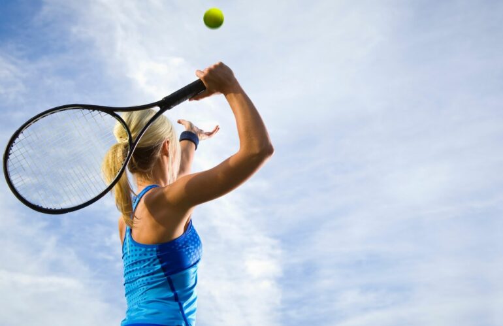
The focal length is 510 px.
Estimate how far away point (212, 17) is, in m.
5.098
